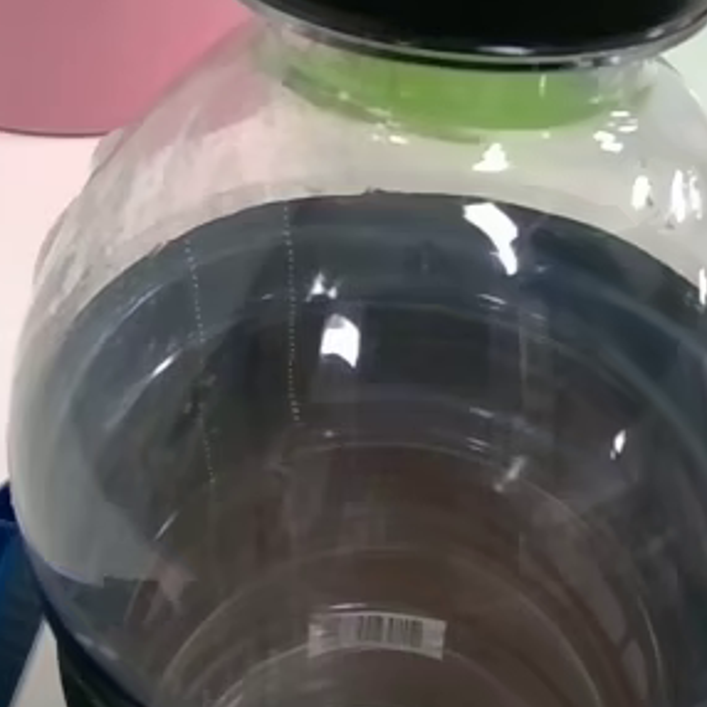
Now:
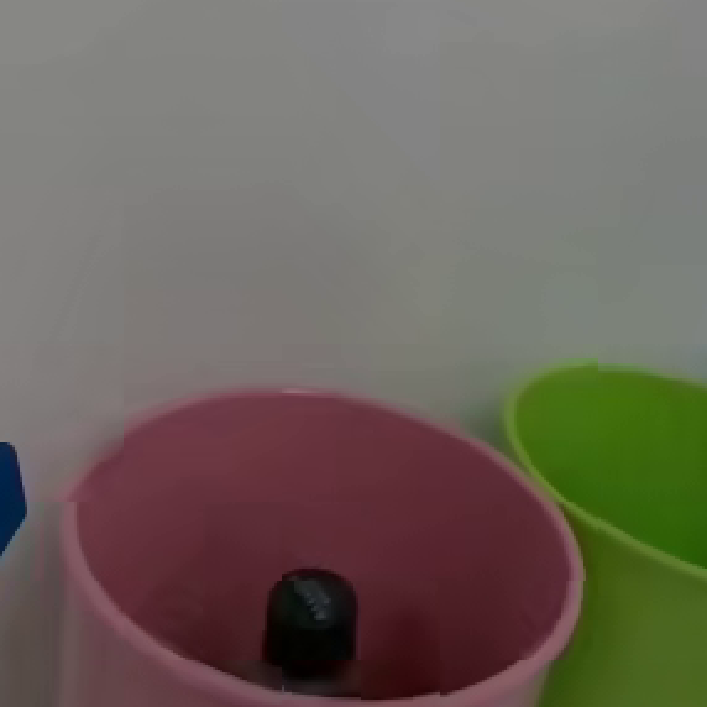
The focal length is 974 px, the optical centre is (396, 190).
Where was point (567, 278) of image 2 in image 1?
out of view
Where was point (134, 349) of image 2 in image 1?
out of view
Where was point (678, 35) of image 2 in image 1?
out of view
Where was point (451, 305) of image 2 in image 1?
out of view
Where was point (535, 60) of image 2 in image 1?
out of view
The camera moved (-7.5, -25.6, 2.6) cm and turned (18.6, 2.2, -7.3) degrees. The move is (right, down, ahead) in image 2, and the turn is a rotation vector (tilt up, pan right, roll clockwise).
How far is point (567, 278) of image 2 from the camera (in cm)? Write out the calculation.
Same point in image 1: out of view, so can't triangulate
Estimated depth: about 46.6 cm
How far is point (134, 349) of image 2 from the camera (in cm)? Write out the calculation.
Same point in image 1: out of view, so can't triangulate
Estimated depth: about 37.6 cm
